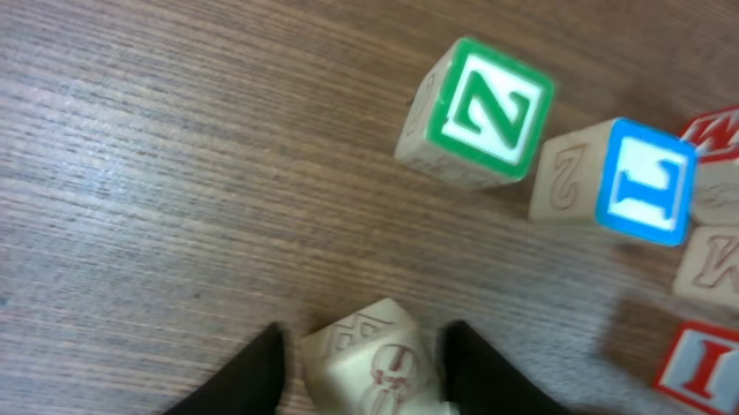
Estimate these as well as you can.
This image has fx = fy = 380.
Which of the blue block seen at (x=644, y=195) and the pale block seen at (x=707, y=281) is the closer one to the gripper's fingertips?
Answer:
blue block
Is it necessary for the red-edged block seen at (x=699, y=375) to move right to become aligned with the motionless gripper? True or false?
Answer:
False.
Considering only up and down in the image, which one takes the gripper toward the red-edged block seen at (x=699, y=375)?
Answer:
down
